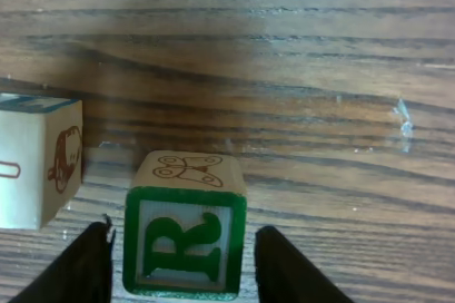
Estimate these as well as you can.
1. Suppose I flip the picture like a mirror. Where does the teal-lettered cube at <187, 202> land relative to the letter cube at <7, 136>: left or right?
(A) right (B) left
B
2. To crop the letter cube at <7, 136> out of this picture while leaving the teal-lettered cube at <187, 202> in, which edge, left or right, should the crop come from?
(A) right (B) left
B
